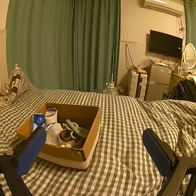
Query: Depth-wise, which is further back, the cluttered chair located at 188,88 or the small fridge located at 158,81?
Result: small fridge
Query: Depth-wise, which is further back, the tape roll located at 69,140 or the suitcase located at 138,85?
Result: suitcase
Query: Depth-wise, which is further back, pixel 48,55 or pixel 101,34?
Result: pixel 101,34
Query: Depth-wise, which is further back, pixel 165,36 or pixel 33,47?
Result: pixel 165,36
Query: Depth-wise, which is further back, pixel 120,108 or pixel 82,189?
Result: pixel 120,108
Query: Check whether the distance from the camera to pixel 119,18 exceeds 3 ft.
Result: Yes.
